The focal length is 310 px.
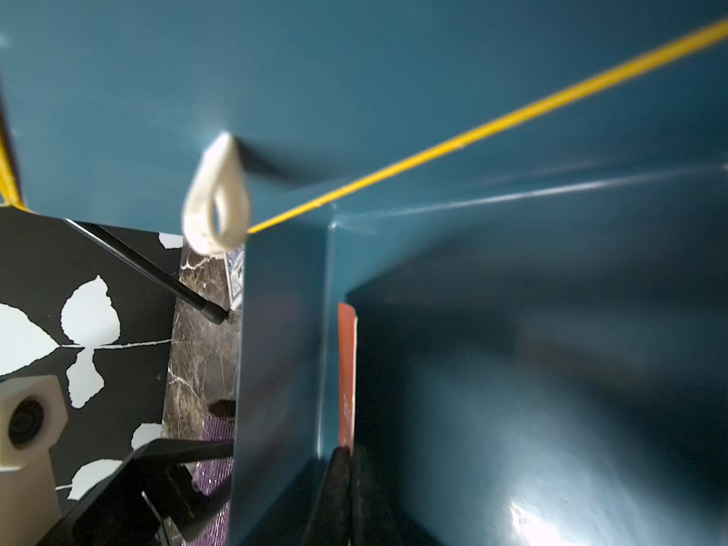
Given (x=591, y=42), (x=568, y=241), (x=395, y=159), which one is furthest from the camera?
(x=568, y=241)

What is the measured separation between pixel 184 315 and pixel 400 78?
0.509 meters

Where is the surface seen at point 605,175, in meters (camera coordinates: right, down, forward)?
(0.062, -0.023, 0.083)

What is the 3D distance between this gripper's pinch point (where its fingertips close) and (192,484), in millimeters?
167

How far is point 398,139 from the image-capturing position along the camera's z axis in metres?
0.062

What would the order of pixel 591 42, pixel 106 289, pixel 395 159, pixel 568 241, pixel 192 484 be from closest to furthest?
pixel 591 42, pixel 395 159, pixel 568 241, pixel 192 484, pixel 106 289

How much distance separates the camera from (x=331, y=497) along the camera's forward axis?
0.224 ft

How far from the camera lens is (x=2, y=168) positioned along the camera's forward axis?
0.068m

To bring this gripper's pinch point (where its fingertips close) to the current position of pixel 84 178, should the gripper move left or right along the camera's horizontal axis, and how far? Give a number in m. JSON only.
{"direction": "left", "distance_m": 0.066}

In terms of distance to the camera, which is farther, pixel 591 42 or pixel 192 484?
pixel 192 484

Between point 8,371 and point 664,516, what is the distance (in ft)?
2.219

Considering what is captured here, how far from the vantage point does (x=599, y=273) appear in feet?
0.299

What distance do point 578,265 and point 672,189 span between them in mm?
25

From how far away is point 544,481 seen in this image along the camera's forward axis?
11.0cm

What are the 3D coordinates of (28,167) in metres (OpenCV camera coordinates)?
(-0.079, -0.023, 0.068)

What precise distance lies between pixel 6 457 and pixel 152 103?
162 mm

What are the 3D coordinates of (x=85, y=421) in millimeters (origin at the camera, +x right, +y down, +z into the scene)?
(-462, 229, 475)

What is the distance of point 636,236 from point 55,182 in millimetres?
153

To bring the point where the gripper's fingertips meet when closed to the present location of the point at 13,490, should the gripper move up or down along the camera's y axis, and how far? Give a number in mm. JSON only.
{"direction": "down", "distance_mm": 34}

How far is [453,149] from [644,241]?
0.060 metres

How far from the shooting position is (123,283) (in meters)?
0.476

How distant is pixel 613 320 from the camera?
0.092 meters

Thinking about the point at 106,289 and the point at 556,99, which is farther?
the point at 106,289

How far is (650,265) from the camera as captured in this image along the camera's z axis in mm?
85

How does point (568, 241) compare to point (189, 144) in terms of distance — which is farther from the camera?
point (568, 241)

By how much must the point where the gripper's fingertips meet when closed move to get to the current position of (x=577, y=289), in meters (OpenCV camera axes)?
(0.068, -0.048, 0.001)

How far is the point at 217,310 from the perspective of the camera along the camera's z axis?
329mm
